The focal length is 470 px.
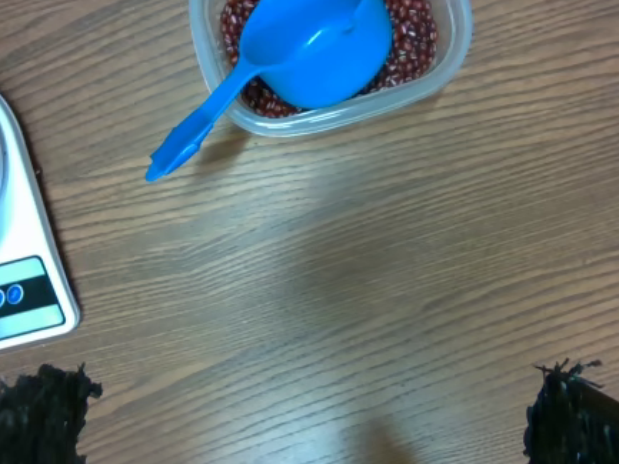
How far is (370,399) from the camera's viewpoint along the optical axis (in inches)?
14.34

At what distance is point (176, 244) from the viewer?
353 millimetres

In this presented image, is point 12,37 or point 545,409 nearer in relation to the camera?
point 545,409

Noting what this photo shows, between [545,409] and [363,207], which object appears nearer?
[545,409]

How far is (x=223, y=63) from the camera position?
0.281 m

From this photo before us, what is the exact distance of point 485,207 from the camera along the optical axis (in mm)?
350

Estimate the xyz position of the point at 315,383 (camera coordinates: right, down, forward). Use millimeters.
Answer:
(5, 118, 363)

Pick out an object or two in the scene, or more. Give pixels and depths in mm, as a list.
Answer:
- blue handled scoop (310, 44): 242 mm

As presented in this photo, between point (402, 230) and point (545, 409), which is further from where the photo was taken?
point (402, 230)

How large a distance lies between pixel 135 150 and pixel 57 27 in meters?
0.104

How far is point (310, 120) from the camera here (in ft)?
0.903

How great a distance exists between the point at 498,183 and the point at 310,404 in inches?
8.80

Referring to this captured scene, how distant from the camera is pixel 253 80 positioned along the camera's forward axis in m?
0.298

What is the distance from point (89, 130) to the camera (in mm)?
344

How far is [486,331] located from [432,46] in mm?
215

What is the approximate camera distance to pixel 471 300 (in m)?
0.356

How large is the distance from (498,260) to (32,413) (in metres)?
0.335

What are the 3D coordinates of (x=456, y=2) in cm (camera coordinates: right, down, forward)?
(8.7, -13.6, 27.0)
